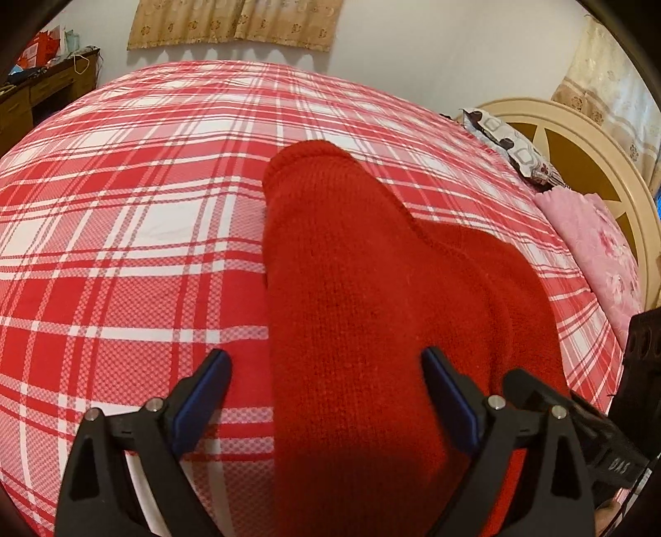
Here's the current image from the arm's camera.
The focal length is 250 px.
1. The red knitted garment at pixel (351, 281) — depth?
approximately 0.09 metres
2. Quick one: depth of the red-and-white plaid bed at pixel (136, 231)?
approximately 0.13 metres
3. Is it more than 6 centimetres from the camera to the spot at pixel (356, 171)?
yes
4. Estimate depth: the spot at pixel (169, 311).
approximately 0.11 metres
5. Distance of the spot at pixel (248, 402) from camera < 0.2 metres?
yes
